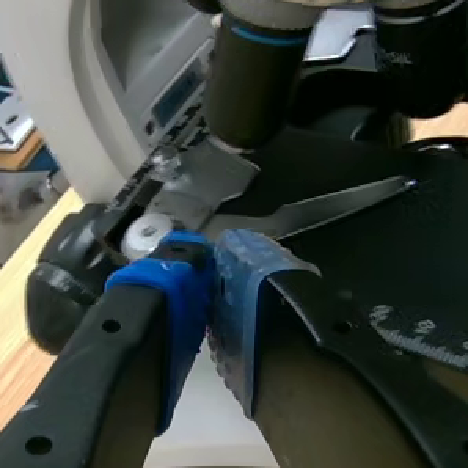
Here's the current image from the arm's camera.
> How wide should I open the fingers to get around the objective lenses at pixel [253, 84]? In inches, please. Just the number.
0.8
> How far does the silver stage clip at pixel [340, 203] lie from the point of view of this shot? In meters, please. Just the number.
0.156
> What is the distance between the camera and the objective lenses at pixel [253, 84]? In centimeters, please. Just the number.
14.2
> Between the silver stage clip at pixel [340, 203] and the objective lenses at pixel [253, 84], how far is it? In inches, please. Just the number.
1.5
